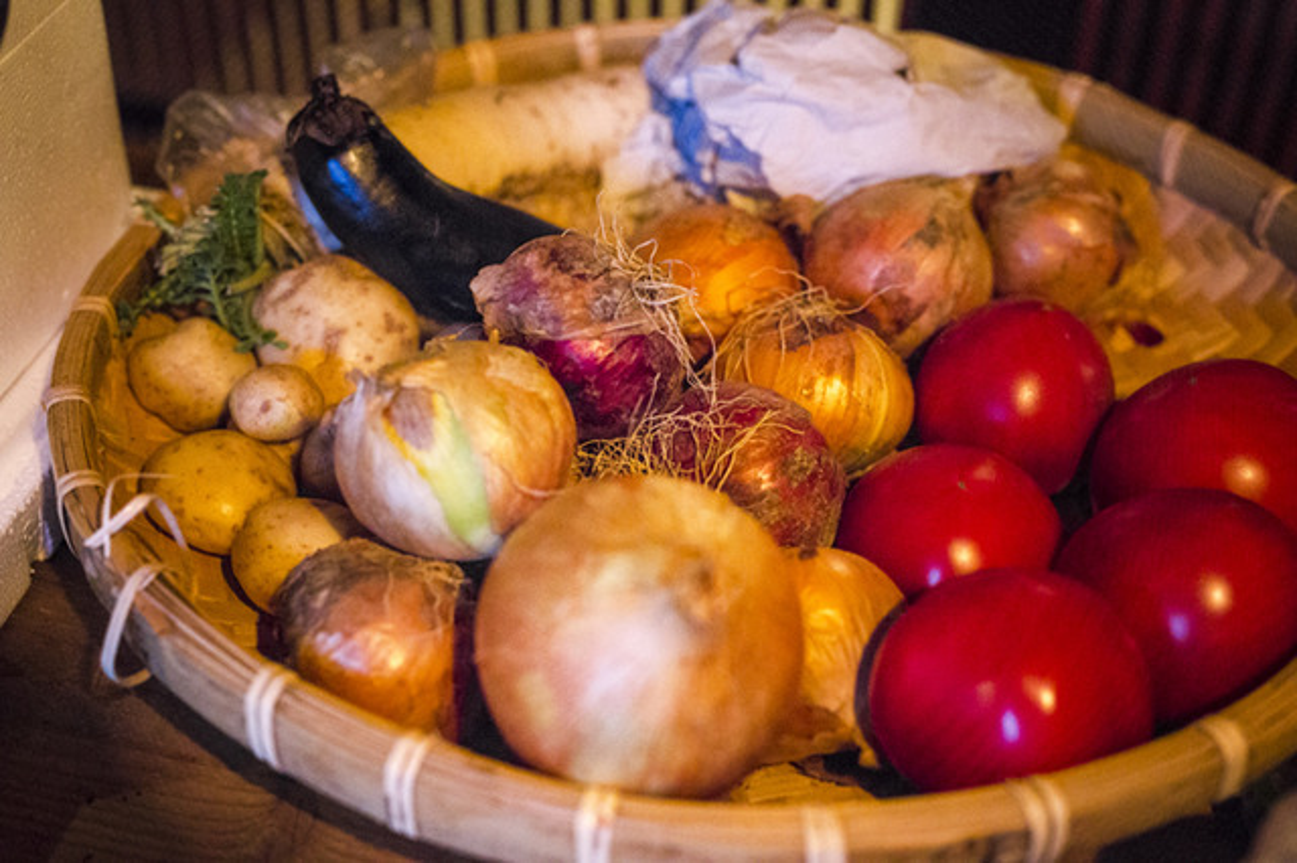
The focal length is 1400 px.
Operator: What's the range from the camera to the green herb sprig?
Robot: Around 50.5 cm
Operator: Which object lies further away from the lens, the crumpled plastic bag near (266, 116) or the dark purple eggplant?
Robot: The crumpled plastic bag
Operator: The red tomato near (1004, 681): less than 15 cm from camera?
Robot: No
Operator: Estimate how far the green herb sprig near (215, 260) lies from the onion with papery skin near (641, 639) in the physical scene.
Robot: Around 24.9 cm
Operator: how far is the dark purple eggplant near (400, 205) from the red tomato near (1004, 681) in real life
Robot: Around 26.5 cm
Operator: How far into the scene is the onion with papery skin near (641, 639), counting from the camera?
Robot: Around 34.5 cm
